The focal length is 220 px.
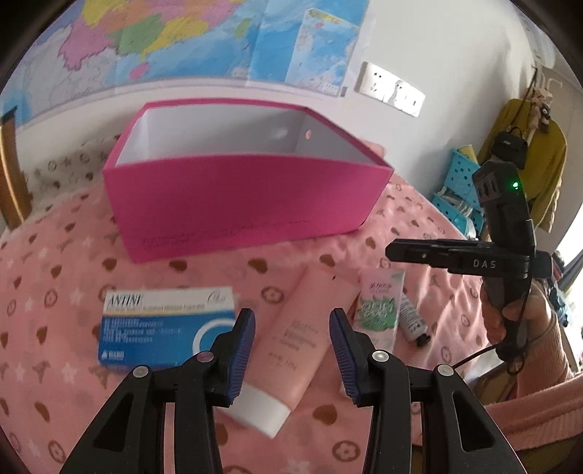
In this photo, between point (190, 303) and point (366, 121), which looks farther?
point (366, 121)

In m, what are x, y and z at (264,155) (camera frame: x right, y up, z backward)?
(-0.022, 0.078, -0.161)

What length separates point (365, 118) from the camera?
46.5 cm

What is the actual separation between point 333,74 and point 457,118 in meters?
0.597

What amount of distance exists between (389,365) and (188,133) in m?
0.404

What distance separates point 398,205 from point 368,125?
25.0cm

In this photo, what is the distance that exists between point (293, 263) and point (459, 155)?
88.8 cm

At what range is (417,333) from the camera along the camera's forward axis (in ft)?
0.603

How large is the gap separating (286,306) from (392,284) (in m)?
0.108

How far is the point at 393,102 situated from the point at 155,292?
0.640 m

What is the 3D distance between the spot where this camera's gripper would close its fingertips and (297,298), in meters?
0.058

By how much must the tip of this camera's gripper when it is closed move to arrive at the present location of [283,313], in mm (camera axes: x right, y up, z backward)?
(-7, -10, -43)

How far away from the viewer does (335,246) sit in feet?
0.884

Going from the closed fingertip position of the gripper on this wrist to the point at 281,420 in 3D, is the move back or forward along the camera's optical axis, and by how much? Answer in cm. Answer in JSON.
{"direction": "back", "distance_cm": 1.9}

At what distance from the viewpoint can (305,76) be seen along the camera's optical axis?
339mm

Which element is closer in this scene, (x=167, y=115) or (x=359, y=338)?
(x=359, y=338)

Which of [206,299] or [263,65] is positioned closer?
[206,299]

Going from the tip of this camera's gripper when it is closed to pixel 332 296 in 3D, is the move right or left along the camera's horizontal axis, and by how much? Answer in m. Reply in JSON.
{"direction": "right", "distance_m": 0.037}

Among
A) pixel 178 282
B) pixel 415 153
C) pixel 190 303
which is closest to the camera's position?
pixel 190 303

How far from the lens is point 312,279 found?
0.219 metres

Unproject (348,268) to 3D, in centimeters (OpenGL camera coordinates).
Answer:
(6.4, -1.3, -25.2)

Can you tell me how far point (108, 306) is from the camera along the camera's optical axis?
4.87 inches

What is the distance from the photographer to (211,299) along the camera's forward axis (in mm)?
157

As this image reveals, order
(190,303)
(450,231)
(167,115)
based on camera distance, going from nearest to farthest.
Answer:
(190,303)
(167,115)
(450,231)

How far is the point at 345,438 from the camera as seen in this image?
12.4 centimetres

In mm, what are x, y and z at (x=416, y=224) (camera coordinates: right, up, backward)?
(230, 60, -372)

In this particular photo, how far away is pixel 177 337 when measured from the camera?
129 mm
